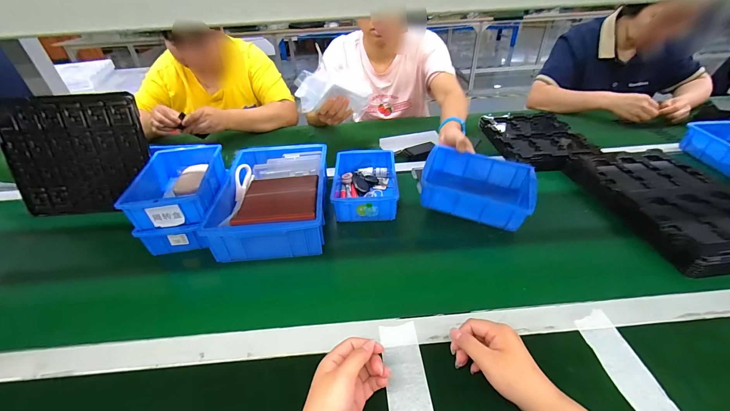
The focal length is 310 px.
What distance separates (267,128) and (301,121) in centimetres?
15.3

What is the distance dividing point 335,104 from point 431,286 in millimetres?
545

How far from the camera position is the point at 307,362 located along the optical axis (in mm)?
413

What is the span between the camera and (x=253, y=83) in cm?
105.8

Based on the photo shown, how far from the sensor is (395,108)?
3.585ft

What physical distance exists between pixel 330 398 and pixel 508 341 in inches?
8.02

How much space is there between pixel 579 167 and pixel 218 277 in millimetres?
867

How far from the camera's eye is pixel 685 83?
3.744ft

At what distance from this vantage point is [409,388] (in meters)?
0.376

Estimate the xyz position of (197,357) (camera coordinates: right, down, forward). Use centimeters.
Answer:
(-22.3, 20.2, 41.1)

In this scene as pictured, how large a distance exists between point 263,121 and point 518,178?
764mm

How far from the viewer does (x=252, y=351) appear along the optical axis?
0.421m

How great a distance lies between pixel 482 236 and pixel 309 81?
1.854 feet

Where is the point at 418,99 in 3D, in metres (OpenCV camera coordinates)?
(0.186, -0.368, 1.067)

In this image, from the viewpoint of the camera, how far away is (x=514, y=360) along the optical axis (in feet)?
1.100

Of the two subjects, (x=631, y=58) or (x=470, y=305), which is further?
(x=631, y=58)

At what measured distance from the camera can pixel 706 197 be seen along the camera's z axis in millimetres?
607

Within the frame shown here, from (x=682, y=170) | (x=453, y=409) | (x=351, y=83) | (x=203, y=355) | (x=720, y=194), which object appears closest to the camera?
(x=453, y=409)

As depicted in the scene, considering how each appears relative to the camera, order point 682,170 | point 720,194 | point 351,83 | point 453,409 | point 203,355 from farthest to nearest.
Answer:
point 351,83 > point 682,170 > point 720,194 > point 203,355 > point 453,409

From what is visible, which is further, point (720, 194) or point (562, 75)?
point (562, 75)

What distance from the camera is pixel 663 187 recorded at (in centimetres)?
63.8

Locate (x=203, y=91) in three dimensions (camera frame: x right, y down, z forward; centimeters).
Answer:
(-56.9, -40.1, 108.5)

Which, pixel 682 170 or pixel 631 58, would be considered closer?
pixel 682 170
